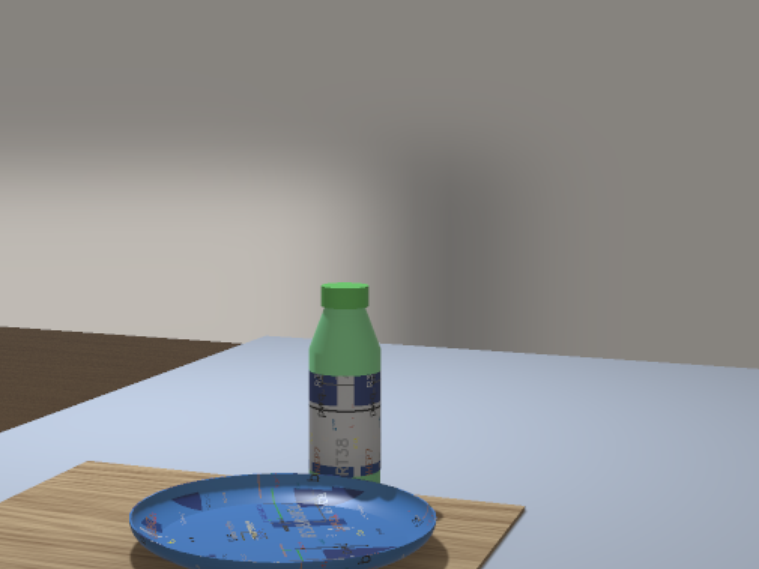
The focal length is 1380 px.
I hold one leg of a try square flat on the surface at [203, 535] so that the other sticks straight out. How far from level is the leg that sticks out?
90 degrees
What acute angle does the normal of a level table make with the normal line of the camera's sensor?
83 degrees
